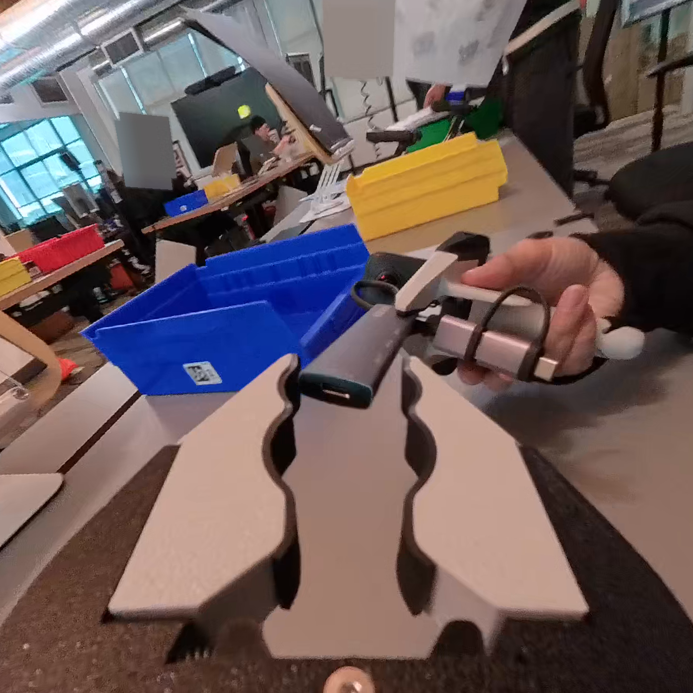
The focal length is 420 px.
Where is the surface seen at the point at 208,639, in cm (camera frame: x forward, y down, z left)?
(5.8, 4.4, 2.1)

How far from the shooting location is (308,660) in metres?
0.05

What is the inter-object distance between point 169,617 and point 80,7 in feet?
23.91

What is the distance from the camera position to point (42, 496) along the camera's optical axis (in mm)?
404

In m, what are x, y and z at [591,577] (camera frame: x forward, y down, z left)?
(0.063, 0.037, -0.039)

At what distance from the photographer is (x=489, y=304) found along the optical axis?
21.6 centimetres

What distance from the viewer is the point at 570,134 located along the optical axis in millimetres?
1501

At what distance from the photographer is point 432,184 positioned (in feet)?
2.71

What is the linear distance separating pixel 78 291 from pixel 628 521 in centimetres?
227.4

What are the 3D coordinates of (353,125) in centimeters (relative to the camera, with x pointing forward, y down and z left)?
(441.6, -208.0, -6.3)

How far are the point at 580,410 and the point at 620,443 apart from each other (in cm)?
3.9

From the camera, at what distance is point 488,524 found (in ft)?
0.24

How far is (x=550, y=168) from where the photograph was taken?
1.52 m

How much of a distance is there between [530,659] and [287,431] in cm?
6.6

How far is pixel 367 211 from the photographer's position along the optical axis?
857mm

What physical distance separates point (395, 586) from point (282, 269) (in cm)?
46.5

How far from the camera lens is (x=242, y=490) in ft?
0.26
